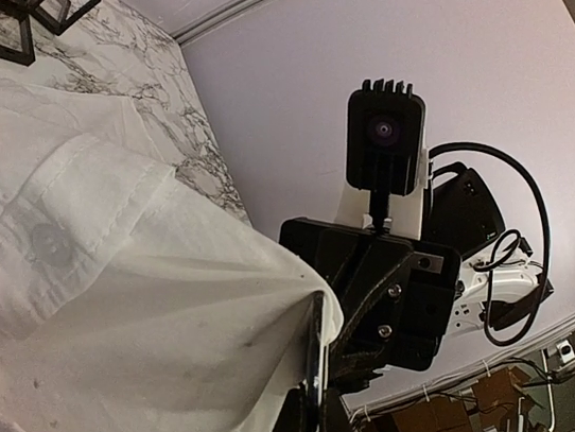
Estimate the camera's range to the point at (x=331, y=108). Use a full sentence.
Looking through the camera, the point at (x=331, y=108) is about 73.7 centimeters away.
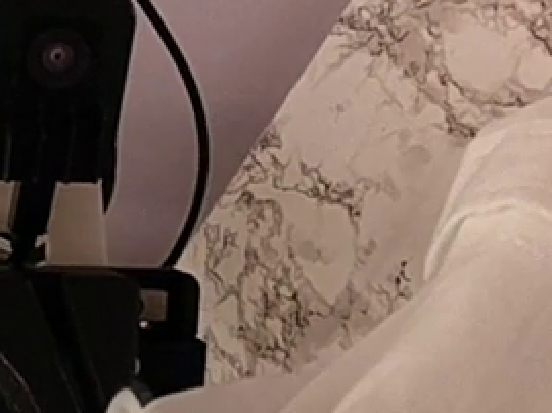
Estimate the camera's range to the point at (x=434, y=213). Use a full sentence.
Looking through the camera, the point at (x=434, y=213) is about 38.6 centimeters away.
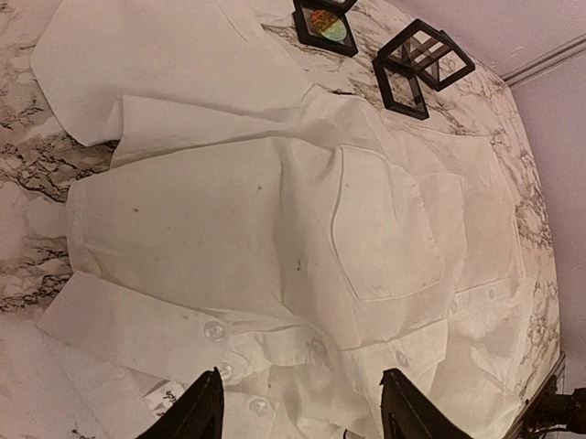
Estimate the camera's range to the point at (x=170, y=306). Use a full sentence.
Looking through the camera, the point at (x=170, y=306) is about 16.0 centimeters away.
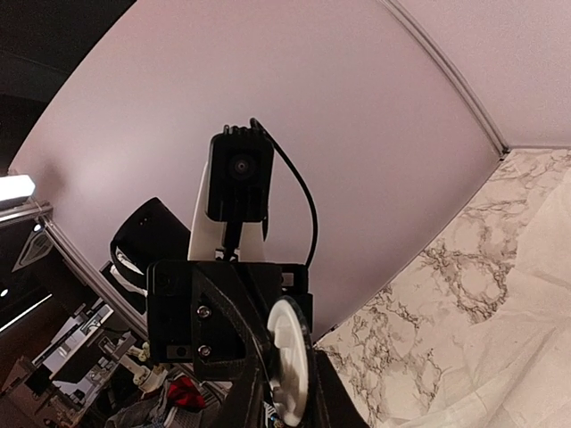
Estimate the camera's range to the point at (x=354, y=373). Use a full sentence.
Looking through the camera, the point at (x=354, y=373) is about 49.1 centimeters away.
